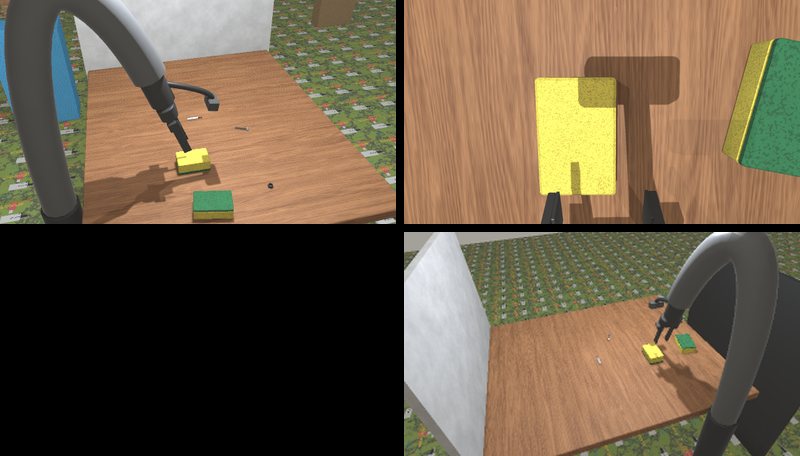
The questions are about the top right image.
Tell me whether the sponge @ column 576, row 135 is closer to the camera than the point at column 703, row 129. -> Yep.
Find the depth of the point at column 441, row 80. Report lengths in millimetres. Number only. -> 199
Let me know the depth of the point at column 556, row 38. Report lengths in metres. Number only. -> 0.194
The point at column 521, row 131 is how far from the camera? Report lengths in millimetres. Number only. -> 206
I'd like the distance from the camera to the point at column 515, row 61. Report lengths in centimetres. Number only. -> 19.7
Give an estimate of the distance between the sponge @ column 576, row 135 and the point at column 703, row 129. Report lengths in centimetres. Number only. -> 10.9
